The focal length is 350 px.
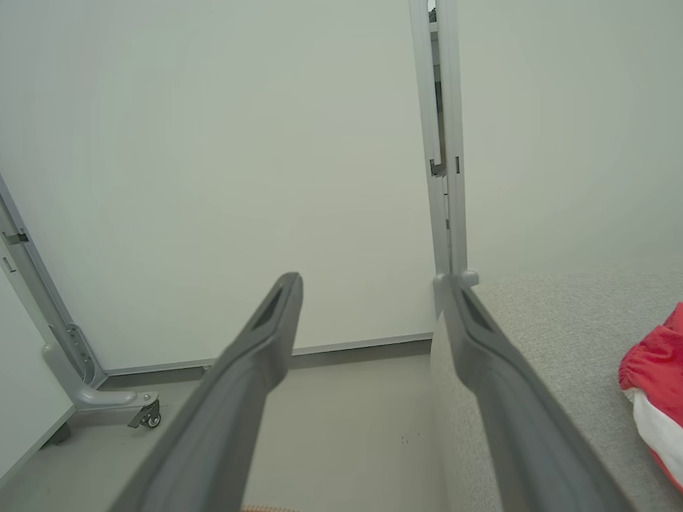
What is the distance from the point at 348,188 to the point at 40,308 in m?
0.810

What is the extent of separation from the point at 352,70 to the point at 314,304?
20.72 inches

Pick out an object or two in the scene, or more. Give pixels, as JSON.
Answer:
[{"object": "seat", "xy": [549, 380]}]

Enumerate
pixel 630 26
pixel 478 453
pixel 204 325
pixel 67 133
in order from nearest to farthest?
pixel 478 453, pixel 630 26, pixel 67 133, pixel 204 325

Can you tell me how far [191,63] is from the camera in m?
0.689

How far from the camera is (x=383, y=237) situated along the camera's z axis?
794 millimetres

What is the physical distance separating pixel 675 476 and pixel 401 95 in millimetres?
675

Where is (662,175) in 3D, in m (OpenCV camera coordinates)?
(0.682, -0.172, 0.687)

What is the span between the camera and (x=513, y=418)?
0.063 metres

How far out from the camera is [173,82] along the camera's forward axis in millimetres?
705

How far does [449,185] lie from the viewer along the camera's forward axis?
743 mm

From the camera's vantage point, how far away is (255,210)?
79.4 centimetres

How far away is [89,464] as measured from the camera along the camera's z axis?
2.625 ft

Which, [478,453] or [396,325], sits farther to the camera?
[396,325]

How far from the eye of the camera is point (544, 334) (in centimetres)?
37.0

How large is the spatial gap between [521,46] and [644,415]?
2.195 feet

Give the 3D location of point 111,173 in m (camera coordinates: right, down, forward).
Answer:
(-0.509, -0.184, 0.785)

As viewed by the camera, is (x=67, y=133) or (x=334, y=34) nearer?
(x=334, y=34)
